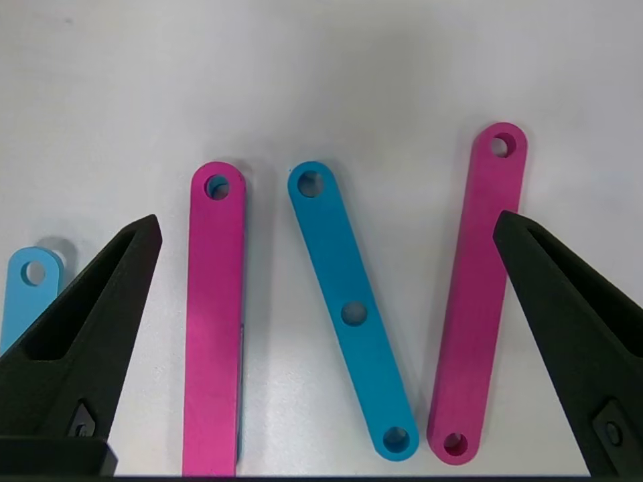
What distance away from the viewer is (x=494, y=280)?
16.2cm

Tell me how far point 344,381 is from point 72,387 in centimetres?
11.2

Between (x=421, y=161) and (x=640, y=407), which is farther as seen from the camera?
(x=421, y=161)

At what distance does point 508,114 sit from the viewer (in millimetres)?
168

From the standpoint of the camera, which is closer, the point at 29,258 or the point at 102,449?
the point at 102,449

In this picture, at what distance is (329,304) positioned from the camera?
0.529 ft

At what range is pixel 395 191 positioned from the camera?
0.549 ft

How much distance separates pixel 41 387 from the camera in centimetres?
6.9

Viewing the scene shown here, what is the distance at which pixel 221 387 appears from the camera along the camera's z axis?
155 millimetres

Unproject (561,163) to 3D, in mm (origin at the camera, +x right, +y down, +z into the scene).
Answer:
(90, -29, 169)

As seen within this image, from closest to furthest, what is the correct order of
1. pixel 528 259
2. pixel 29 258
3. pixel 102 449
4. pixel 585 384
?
pixel 102 449 < pixel 585 384 < pixel 528 259 < pixel 29 258

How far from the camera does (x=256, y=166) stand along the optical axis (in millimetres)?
166

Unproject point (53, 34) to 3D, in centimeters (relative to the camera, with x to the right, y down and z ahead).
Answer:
(-10.5, -8.1, 16.3)

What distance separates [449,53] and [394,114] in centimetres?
3.0

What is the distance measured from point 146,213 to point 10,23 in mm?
92

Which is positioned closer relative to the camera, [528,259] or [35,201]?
[528,259]

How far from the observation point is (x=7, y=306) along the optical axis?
0.153 metres

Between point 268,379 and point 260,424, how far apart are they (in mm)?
18

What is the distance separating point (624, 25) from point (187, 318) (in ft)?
0.636

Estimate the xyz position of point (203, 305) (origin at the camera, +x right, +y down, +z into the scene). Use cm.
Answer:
(-4.2, 2.3, 15.4)

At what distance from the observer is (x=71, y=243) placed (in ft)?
0.541

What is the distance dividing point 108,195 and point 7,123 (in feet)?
0.162

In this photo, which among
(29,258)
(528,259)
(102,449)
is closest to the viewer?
(102,449)
